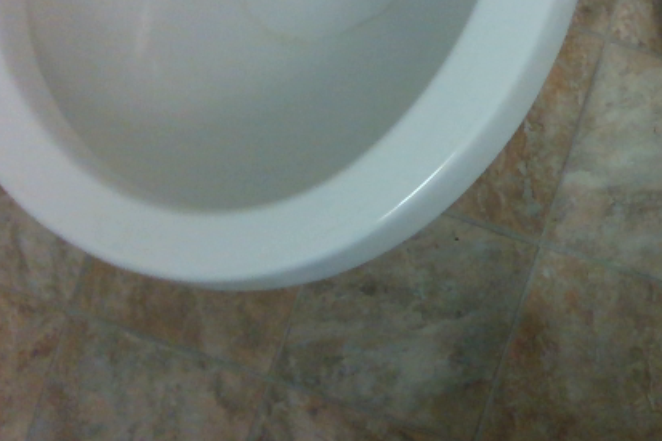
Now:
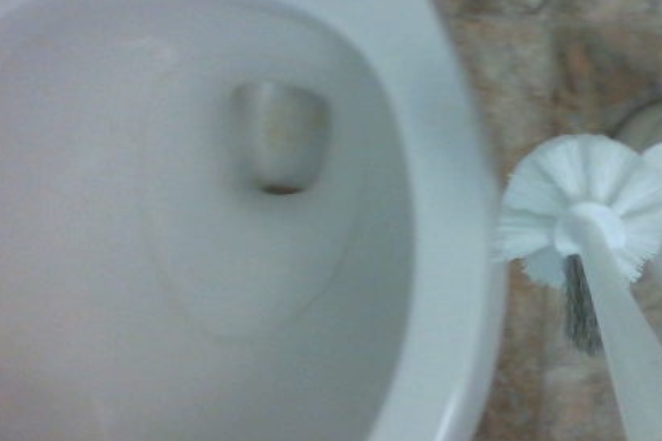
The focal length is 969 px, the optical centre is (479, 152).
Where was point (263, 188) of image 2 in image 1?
out of view
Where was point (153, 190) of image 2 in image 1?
out of view
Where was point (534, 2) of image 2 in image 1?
out of view
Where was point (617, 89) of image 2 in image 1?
out of view
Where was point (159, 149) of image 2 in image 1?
out of view
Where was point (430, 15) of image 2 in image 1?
out of view
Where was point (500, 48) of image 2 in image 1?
out of view
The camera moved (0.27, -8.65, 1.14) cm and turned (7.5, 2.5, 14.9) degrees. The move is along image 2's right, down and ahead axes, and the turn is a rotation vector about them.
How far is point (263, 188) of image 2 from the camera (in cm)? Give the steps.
In image 1: out of view, so can't triangulate
Estimated depth ~ 79.5 cm
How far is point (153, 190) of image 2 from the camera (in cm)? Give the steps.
In image 1: out of view, so can't triangulate
Estimated depth ~ 71.3 cm
